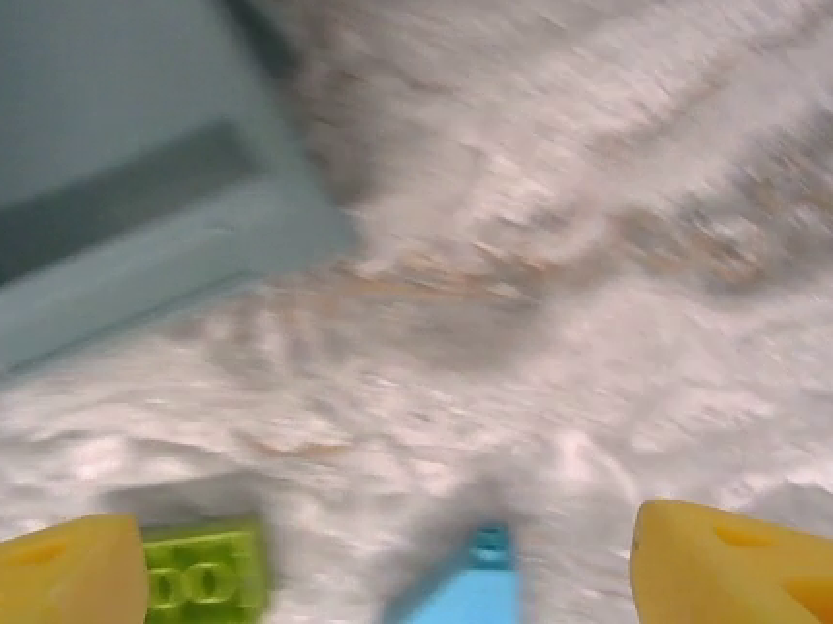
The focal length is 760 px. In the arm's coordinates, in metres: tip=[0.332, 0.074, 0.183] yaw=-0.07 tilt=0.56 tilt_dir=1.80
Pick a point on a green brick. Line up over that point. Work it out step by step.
Green brick: pixel (210, 584)
Spot straight below the gripper: (474, 403)
Gap right in the image ≈ -0.087 m
Gap up in the image ≈ -0.057 m
Image right, in the arm's axes = (cos(yaw), sin(yaw)) = (cos(-0.07), sin(-0.07)) = (0.998, -0.070)
Image up, in the arm's axes = (-sin(yaw), cos(yaw)) = (0.070, 0.998)
Move = gap right × image right + gap up × image up = -0.087 × (0.998, -0.070) + (-0.057) × (0.070, 0.998) = (-0.091, -0.051) m
Goal = tip + move = (0.332, 0.074) + (-0.091, -0.051) = (0.241, 0.023) m
Length of the move = √((-0.091)² + (-0.051)²) = 0.104 m
Lined up to begin with (within 0.02 m)? 0.104 ≥ 0.02, so no
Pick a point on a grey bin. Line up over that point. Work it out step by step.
Grey bin: pixel (30, 150)
Spot straight below the gripper: (474, 403)
Gap right in the image ≈ -0.163 m
Gap up in the image ≈ 0.096 m
Image right, in the arm's axes = (cos(yaw), sin(yaw)) = (cos(-0.07), sin(-0.07)) = (0.998, -0.070)
Image up, in the arm's axes = (-sin(yaw), cos(yaw)) = (0.070, 0.998)
Move = gap right × image right + gap up × image up = -0.163 × (0.998, -0.070) + 0.096 × (0.070, 0.998) = (-0.156, 0.107) m
Goal = tip + move = (0.332, 0.074) + (-0.156, 0.107) = (0.176, 0.181) m
Length of the move = √((-0.156)² + 0.107²) = 0.189 m
Lined up to begin with (within 0.02 m)? 0.189 ≥ 0.02, so no
